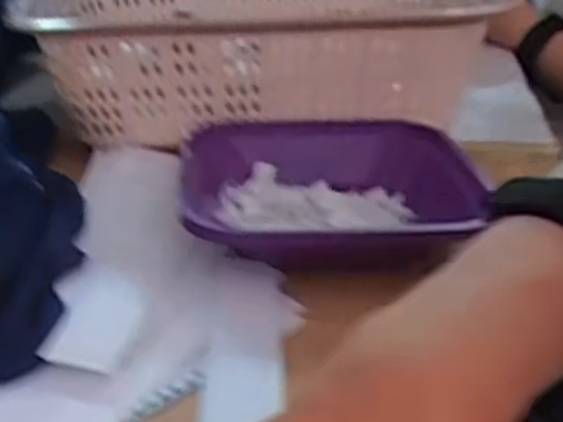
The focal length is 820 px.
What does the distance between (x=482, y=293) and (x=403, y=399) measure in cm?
4.4

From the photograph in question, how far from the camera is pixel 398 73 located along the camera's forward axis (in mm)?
541

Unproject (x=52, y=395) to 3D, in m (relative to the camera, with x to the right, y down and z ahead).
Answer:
(-0.103, 0.083, 0.368)

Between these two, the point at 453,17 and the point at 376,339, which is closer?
the point at 376,339

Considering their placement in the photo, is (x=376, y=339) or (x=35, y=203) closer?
(x=376, y=339)

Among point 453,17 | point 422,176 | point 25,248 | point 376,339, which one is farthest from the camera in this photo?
point 422,176

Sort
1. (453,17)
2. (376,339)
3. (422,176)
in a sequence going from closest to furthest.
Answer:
1. (376,339)
2. (453,17)
3. (422,176)

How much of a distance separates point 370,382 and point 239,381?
0.466ft

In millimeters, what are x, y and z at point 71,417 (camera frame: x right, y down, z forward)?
(-93, 91, 361)

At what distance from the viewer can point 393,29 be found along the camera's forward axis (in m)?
0.504

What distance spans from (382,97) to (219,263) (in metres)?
0.171

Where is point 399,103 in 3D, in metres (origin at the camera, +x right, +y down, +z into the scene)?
(0.081, -0.074, 0.567)

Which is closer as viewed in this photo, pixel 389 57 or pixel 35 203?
pixel 35 203

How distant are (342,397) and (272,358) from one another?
153mm

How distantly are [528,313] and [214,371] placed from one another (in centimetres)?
17.1

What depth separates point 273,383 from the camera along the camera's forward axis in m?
0.398

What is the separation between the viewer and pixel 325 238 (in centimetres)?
42.3

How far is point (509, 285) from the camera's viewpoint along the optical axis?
274 mm

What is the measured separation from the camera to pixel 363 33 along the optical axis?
1.632 ft

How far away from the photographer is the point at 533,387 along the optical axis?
0.872 feet

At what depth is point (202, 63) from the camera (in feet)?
1.714

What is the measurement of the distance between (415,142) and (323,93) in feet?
0.227

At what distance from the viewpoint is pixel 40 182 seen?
1.507 feet
